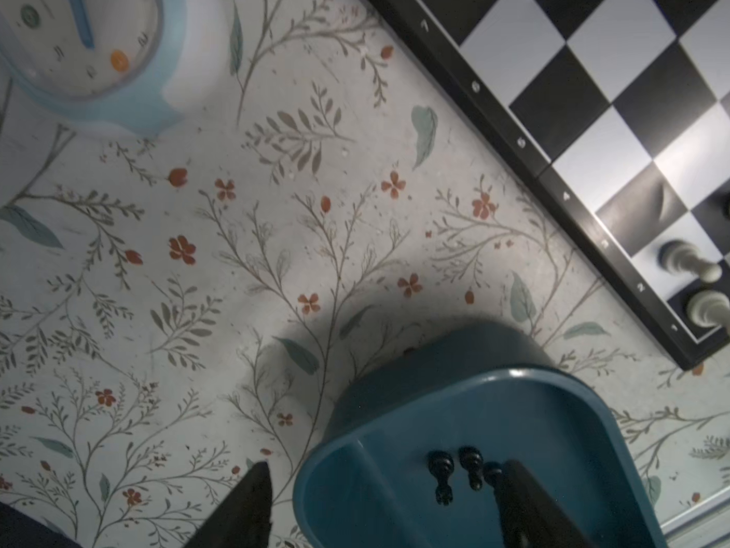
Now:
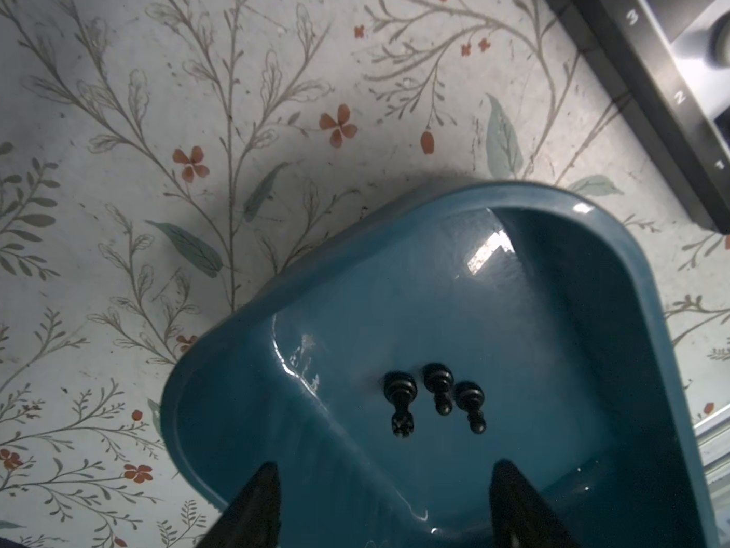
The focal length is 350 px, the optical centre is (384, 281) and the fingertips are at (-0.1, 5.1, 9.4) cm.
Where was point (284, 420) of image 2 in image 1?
[353, 485]
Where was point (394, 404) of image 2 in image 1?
[436, 478]
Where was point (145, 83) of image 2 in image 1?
[288, 257]
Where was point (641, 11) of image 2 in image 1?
[611, 241]
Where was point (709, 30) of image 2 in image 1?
[657, 250]
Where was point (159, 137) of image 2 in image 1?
[291, 287]
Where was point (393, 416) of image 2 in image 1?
[437, 488]
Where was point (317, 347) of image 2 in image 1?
[382, 433]
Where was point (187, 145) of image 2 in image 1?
[308, 292]
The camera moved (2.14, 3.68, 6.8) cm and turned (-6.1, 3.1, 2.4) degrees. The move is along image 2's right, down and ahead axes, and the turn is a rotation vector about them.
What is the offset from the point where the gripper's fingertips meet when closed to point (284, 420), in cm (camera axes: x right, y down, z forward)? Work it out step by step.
Match in image 1: (353, 485)
Lens distortion: small
Corrected for the turn = (353, 485) rotated by (6.1, -3.1, -2.4) degrees = (343, 440)
Disparity in x = 343 - 284 = 59 px
Pixels from centre = 343 - 384 = -41 px
Depth = (focal length * move right - pixels from centre * move ahead) / disparity = (350 * 2.14 - (-41) * 6.8) / 59 = (749 - (-278.8)) / 59 = 1027.8 / 59 = 17.4 cm
Right of the camera ≈ -5.0 cm
Down from the camera ≈ 6.5 cm
Offset = (right, down, depth) - fingertips = (-5.0, 6.5, 17.4) - (-0.1, 5.1, 9.4) = (-4.9, 1.4, 8.0) cm
Would the fingertips close on that exact spot? no
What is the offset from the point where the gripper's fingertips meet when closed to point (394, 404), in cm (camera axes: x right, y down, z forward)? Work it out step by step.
Match in image 1: (436, 478)
Lens distortion: small
Corrected for the turn = (436, 478) rotated by (6.1, -3.1, -2.4) degrees = (422, 429)
Disparity in x = 422 - 394 = 28 px
Pixels from centre = 422 - 384 = 38 px
Depth = (focal length * move right - pixels from centre * move ahead) / disparity = (350 * 2.14 - 38 * 6.8) / 28 = (749 - 258.4) / 28 = 490.6 / 28 = 17.5 cm
Right of the camera ≈ 0.5 cm
Down from the camera ≈ 5.7 cm
Offset = (right, down, depth) - fingertips = (0.5, 5.7, 17.5) - (-0.1, 5.1, 9.4) = (0.6, 0.6, 8.1) cm
Would the fingertips close on that exact spot? no
